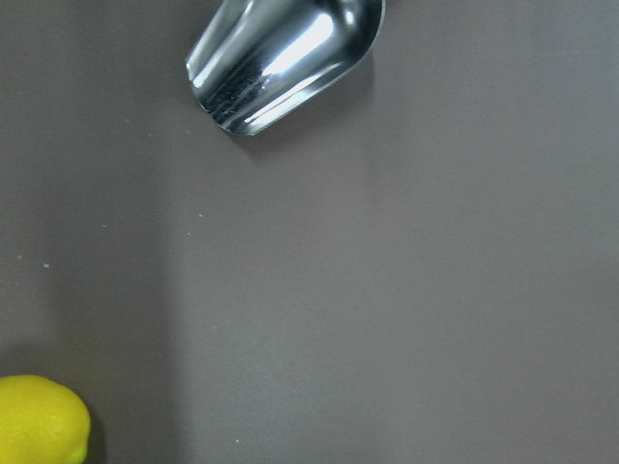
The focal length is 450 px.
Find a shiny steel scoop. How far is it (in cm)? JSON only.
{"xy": [265, 55], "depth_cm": 31.1}
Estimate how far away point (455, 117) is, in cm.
34.9
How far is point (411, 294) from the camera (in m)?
0.36
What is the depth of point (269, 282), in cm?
34.7
